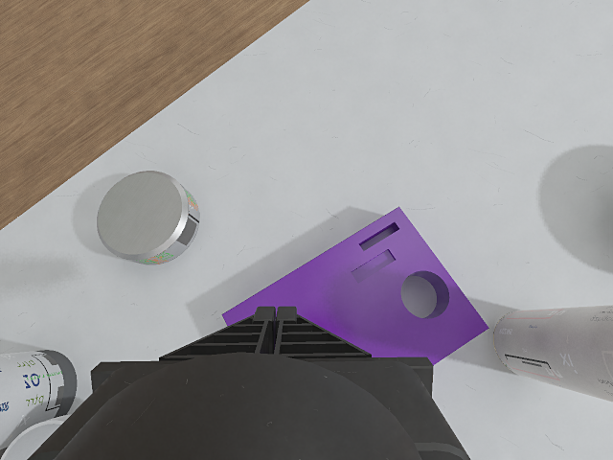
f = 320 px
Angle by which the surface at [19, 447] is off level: 88°
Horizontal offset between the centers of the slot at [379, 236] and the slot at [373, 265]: 26 mm
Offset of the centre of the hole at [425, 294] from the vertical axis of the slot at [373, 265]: 46 mm
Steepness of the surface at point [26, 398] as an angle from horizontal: 90°
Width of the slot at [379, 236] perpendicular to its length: 8 mm
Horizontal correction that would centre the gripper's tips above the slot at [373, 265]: 77 mm
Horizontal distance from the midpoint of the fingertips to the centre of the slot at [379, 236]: 98 mm
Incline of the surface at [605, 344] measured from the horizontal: 90°
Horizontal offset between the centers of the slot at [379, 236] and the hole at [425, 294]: 58 mm
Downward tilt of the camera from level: 74°
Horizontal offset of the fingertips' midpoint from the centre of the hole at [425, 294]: 103 mm
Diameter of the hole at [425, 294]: 38 mm
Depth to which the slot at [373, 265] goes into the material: 4 mm
